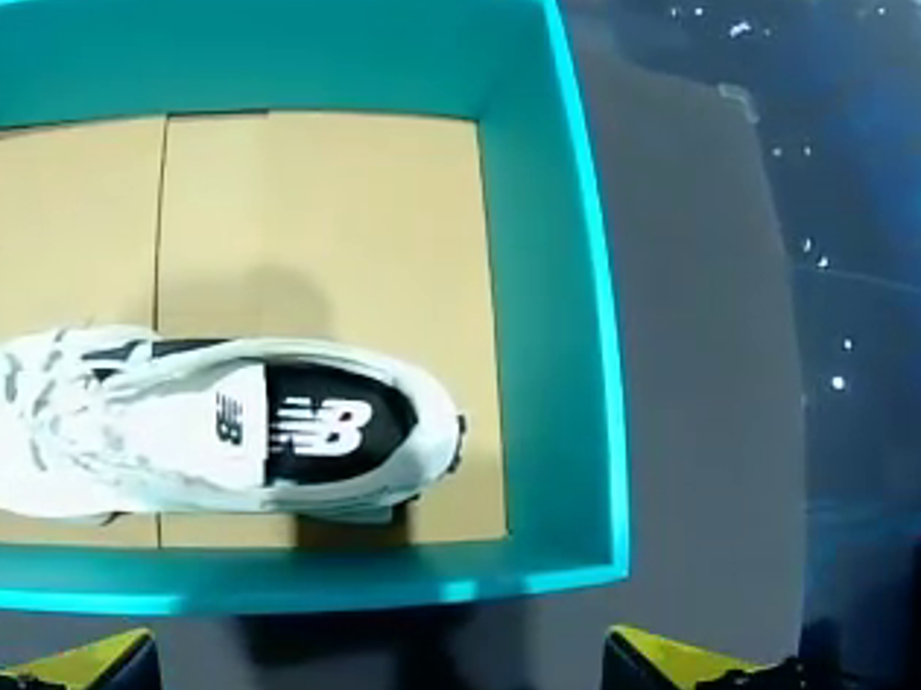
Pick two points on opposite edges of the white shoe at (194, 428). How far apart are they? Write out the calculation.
True size: about 7.6 cm
Edges: (194, 340), (194, 513)
Apparent size = 513 - 340 = 173 px
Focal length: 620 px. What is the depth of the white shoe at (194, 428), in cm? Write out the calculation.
Depth = focal length * true size / apparent size = 620 * 7.6 / 173 = 27.2 cm
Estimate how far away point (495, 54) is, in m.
0.32
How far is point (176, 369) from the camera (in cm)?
26.3
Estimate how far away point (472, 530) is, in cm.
37.4
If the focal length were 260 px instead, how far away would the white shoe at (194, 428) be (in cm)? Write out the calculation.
Depth = focal length * true size / apparent size = 260 * 7.6 / 173 = 11.4 cm
